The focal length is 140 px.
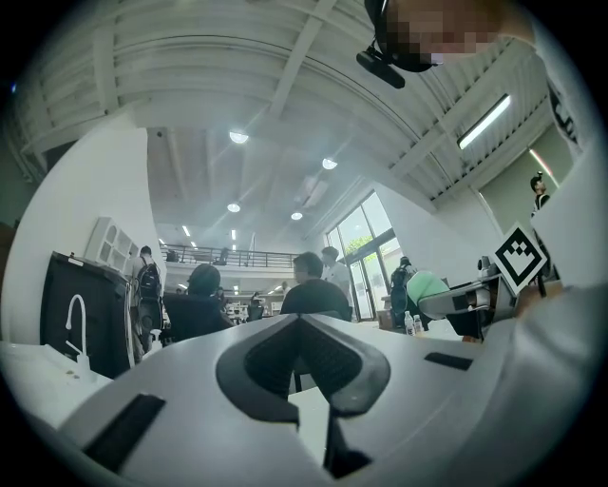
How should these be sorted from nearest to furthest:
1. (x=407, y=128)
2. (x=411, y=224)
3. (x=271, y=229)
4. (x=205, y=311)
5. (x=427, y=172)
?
(x=205, y=311) < (x=407, y=128) < (x=427, y=172) < (x=411, y=224) < (x=271, y=229)

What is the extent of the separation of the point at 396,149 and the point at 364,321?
500.4 centimetres

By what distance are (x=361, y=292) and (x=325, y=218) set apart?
3460 millimetres

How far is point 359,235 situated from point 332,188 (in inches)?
81.41

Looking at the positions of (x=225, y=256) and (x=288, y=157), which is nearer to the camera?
(x=288, y=157)

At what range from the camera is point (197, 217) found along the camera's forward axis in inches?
209.27

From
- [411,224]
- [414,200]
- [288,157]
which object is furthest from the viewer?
[288,157]

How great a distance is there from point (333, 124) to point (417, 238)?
10.998 ft

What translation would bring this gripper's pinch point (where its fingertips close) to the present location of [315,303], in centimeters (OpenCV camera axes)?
(8.7, 35.0, 79.0)

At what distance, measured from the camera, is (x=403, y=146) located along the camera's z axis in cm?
149.2

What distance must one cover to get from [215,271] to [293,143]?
4.398ft

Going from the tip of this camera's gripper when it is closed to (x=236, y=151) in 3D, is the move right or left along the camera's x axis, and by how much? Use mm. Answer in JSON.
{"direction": "left", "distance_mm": 2149}

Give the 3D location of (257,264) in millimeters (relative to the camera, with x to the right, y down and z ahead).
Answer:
(-1905, 957, 6056)

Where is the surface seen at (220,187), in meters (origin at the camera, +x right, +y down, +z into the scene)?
(-3.162, -2.172, 4.971)

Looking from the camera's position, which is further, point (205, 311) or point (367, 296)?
point (367, 296)

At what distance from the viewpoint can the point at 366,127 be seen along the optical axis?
4.293 feet

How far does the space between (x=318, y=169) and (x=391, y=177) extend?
3.341 m

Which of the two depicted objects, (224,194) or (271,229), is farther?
(271,229)

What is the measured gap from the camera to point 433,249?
2.648 m

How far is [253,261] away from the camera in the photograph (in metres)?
6.025

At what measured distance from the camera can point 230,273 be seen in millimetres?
5411

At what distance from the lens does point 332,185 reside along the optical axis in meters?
5.053

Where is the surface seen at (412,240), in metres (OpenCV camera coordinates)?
(2.888, -0.076, 3.156)

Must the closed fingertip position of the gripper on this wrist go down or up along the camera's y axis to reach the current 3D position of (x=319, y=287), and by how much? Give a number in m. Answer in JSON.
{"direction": "down", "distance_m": 0.262}

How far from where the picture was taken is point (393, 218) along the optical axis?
3706mm

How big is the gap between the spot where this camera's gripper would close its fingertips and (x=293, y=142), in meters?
1.537

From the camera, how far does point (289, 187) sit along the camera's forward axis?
17.791 feet
